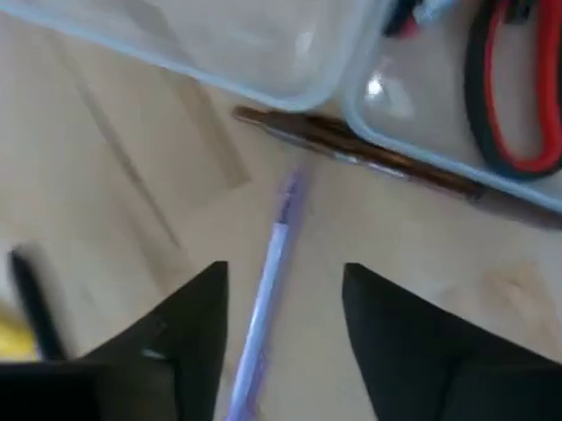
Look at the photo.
Query: Suppose the purple pen at (x=265, y=273) gets towed away from the brown pen at (x=406, y=170). Which side of the purple pen at (x=265, y=273) is at the front, left or right?
Result: Left.
Query: A person faces the camera. To push the purple pen at (x=265, y=273) toward the dark pen at (x=37, y=303), which way should they slide it, their left or right?
Result: Right.
Query: For the brown pen at (x=406, y=170) to switch to the other side of the gripper, must it move right or left in the camera's view?
Result: Left.
Query: If this picture were rotated 90 degrees counterclockwise, which of the purple pen at (x=265, y=273) or the brown pen at (x=406, y=170) would be further left?
Result: The brown pen.
Query: When listing objects in order starting from the image's left edge, does the dark pen at (x=37, y=303) come after or before the gripper?
Result: Before.
